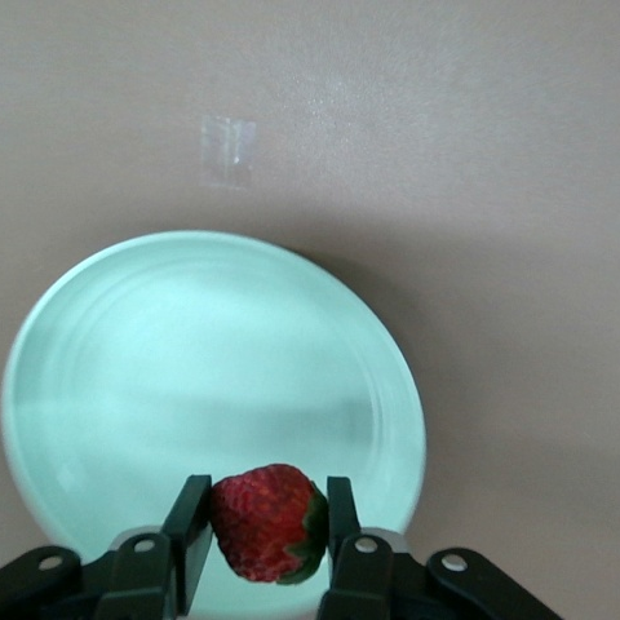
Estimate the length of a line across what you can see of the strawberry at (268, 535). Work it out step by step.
Real size: about 3.1 cm
Edge pixels: (268, 465), (268, 581)
Apparent size = 581 - 465 = 116 px
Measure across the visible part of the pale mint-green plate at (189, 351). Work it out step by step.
Real size: about 18.9 cm
Edge pixels: (3, 409), (407, 369)
Apparent size = sqrt((407 - 3)^2 + (409 - 369)^2) = 406 px
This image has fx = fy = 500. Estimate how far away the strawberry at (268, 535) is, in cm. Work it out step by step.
Depth = focal length * real size / apparent size = 500 * 3.1 / 116 = 13.4 cm
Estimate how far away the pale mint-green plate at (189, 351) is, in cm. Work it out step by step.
Depth = focal length * real size / apparent size = 500 * 18.9 / 406 = 23.3 cm
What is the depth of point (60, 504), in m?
0.255
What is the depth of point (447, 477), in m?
0.254
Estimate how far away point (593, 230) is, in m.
0.216
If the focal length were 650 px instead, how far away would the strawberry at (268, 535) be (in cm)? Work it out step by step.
Depth = focal length * real size / apparent size = 650 * 3.1 / 116 = 17.4 cm
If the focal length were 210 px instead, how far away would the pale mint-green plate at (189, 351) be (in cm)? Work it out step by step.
Depth = focal length * real size / apparent size = 210 * 18.9 / 406 = 9.8 cm
